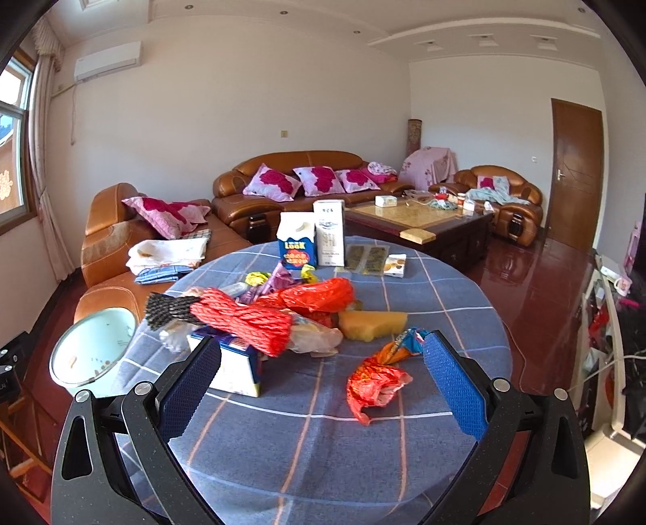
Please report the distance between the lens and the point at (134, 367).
0.24 metres.

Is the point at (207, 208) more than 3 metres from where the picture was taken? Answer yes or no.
No.

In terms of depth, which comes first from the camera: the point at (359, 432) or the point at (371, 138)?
The point at (359, 432).

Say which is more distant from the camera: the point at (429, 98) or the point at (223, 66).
The point at (429, 98).

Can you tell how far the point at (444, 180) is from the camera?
3.51 metres.

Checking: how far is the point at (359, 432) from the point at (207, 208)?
2.35 metres.

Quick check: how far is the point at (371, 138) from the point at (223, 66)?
2.48 metres.

